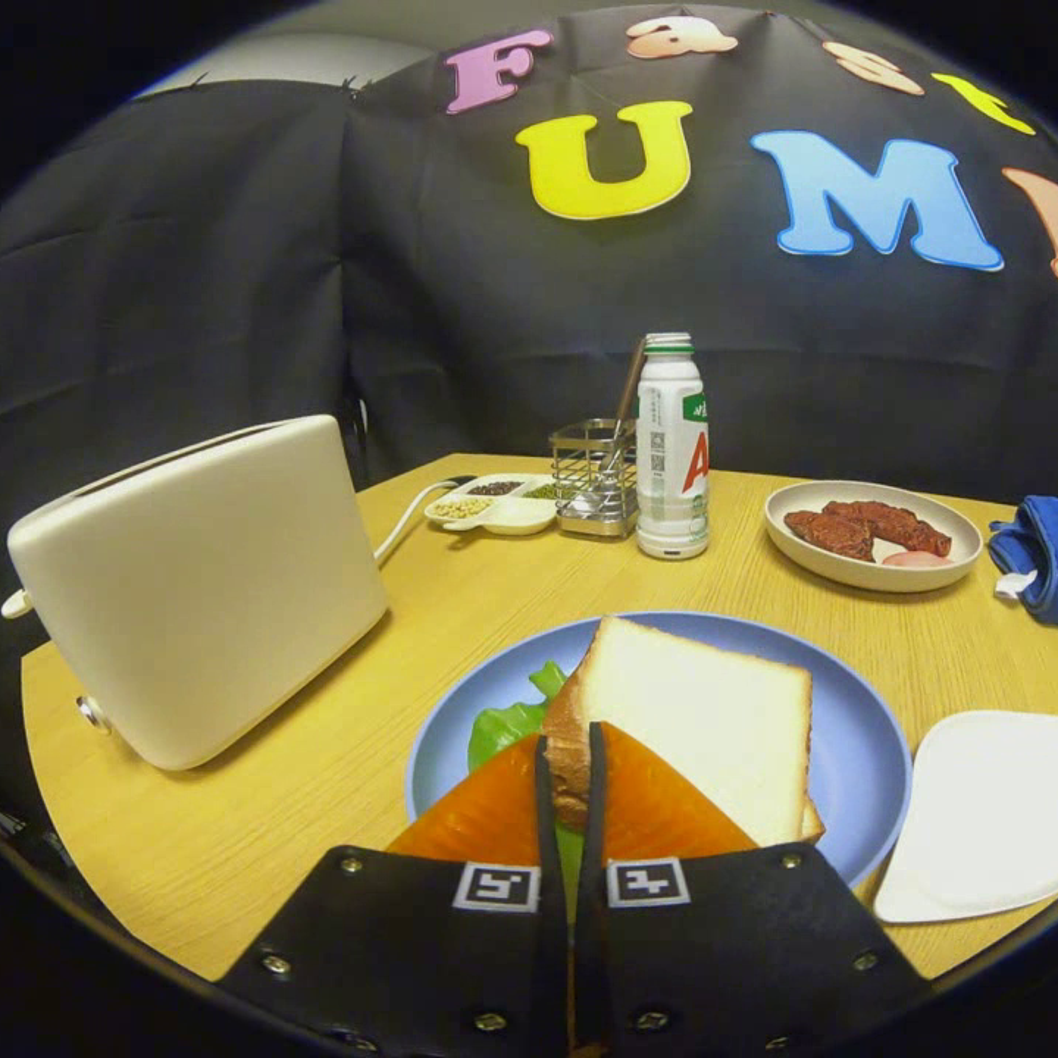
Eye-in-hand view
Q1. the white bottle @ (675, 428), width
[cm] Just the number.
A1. 5.4

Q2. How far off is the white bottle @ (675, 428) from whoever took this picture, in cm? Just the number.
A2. 34.0

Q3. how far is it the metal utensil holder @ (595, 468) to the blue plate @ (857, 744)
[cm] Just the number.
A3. 34.0

